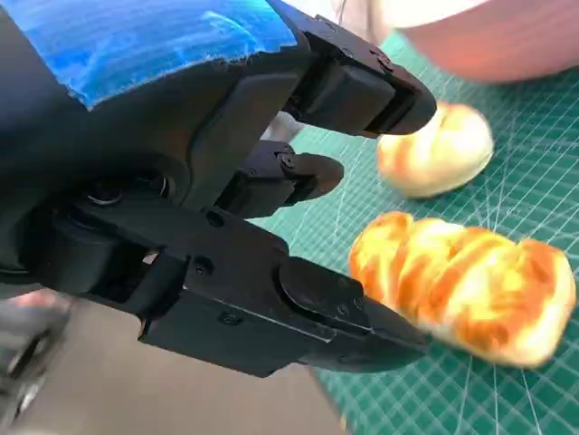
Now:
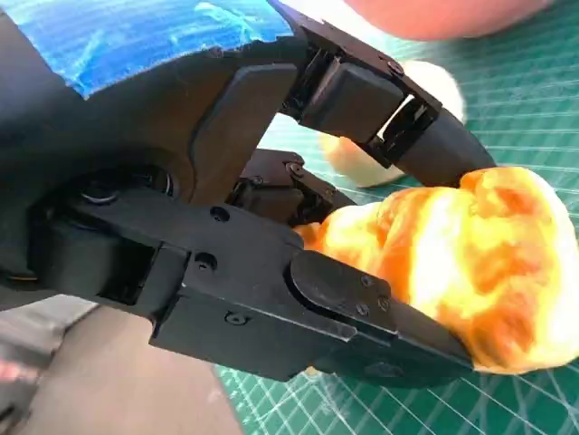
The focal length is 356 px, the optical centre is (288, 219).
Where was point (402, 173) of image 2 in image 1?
[441, 192]
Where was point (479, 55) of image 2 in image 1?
[517, 97]
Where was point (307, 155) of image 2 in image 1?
[359, 154]
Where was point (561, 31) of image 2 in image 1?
out of view
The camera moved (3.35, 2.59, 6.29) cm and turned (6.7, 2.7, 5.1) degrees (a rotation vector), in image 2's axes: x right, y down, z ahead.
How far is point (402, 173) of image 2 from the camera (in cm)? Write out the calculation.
Same point in image 1: (441, 192)
Lens distortion: small
With the camera's turn undone = (441, 192) rotated by (-6.7, -2.7, -5.1) degrees = (420, 221)
Parallax in y = 221 − 173 = 48 px
Pixels from centre = 221 − 219 = 2 px
Depth = (focal length × move down − pixels from centre × move ahead) / parallax = (356 × 2.59 − 2 × 6.29) / 48 = (922.04 − 12.58) / 48 = 909.46 / 48 = 18.9 cm
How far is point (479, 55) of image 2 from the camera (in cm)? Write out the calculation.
Same point in image 1: (517, 97)
Lens distortion: small
With the camera's turn undone = (517, 97) rotated by (-6.7, -2.7, -5.1) degrees = (478, 127)
Parallax in y = 127 − 55 = 72 px
Pixels from centre = 127 − 219 = -92 px
Depth = (focal length × move down − pixels from centre × move ahead) / parallax = (356 × 2.59 − (-92) × 6.29) / 72 = (922.04 − (-578.68)) / 72 = 1500.72 / 72 = 20.8 cm
